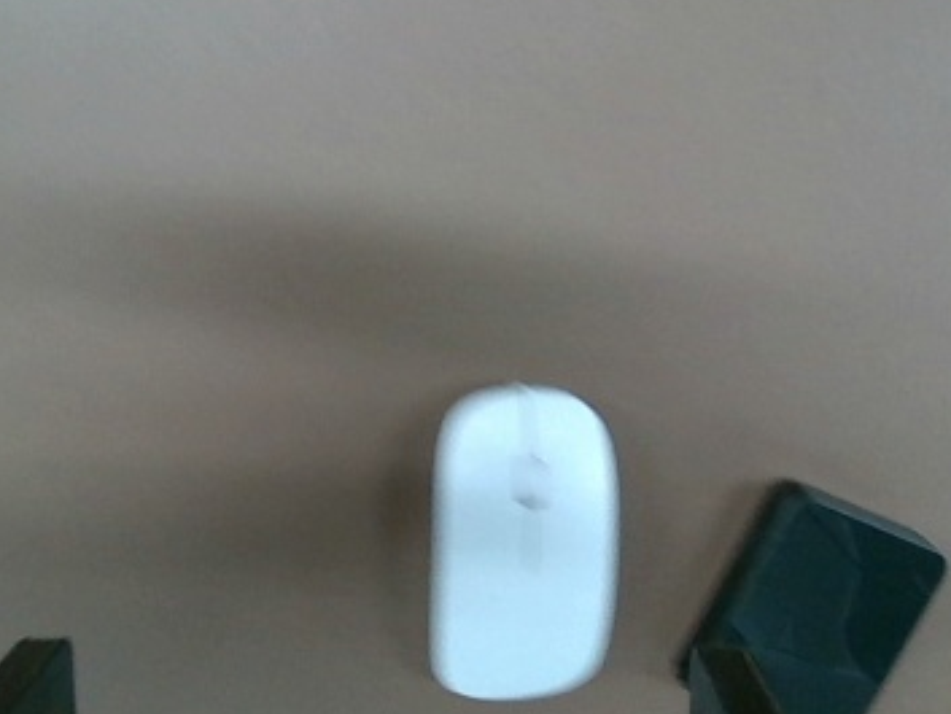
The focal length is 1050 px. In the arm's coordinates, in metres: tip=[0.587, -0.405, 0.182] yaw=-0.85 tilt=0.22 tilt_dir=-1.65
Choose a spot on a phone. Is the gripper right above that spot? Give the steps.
Phone: at (812, 607)
Where the gripper would land: (329, 328)
Offset right in the image: about 0.168 m
Offset up in the image: about -0.113 m
Image right, in the arm's axes = (cos(yaw), sin(yaw)) = (cos(-0.85), sin(-0.85)) = (0.660, -0.751)
Image up, in the arm's axes = (-sin(yaw), cos(yaw)) = (0.751, 0.660)
Move = offset right * image right + offset up * image up = 0.168 * (0.660, -0.751) + (-0.113) * (0.751, 0.660) = (0.026, -0.201) m
New position = tip + move = (0.587, -0.405) + (0.026, -0.201) = (0.613, -0.606) m
Length of the move = sqrt(0.026^2 + (-0.201)^2) = 0.203 m
Lined up (within 0.02 m)? 0.203 >= 0.02, so no
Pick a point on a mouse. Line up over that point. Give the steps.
Mouse: at (521, 542)
Where the gripper would land: (329, 328)
Offset right in the image: about 0.059 m
Offset up in the image: about -0.073 m
Image right, in the arm's axes = (cos(yaw), sin(yaw)) = (cos(-0.85), sin(-0.85)) = (0.660, -0.751)
Image up, in the arm's axes = (-sin(yaw), cos(yaw)) = (0.751, 0.660)
Move = offset right * image right + offset up * image up = 0.059 * (0.660, -0.751) + (-0.073) * (0.751, 0.660) = (-0.016, -0.092) m
New position = tip + move = (0.587, -0.405) + (-0.016, -0.092) = (0.571, -0.497) m
Length of the move = sqrt((-0.016)^2 + (-0.092)^2) = 0.093 m
Lined up before the move (within 0.02 m)? 0.093 >= 0.02, so no
